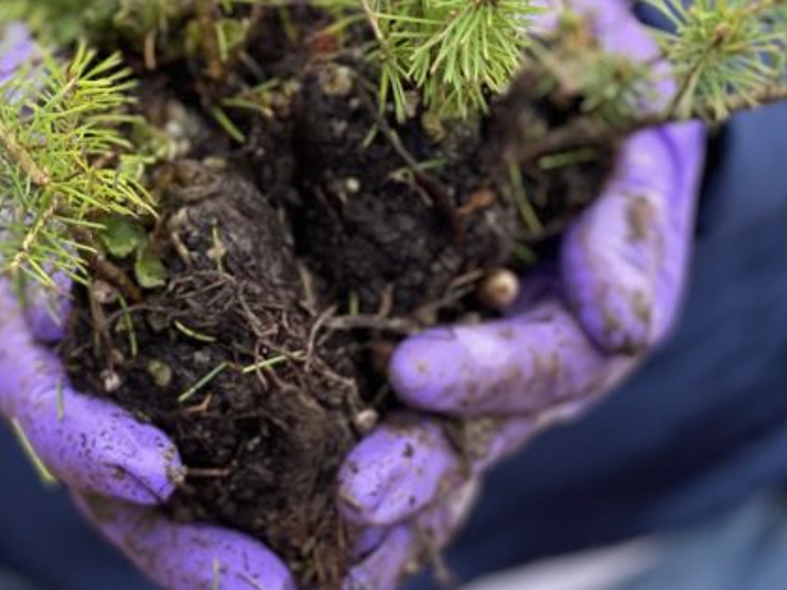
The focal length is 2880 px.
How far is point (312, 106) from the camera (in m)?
0.58
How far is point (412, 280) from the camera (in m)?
0.59
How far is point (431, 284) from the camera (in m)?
0.59
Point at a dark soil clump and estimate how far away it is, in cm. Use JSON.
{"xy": [310, 286], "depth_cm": 57.9}
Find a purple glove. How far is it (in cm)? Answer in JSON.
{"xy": [36, 318], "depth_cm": 57.4}
